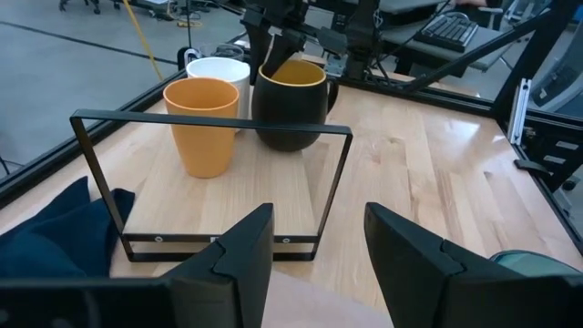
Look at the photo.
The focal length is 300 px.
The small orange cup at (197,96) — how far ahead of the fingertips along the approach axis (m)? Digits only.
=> 0.252
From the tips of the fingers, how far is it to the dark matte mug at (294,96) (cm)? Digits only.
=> 26.9
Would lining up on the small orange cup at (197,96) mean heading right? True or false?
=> False.
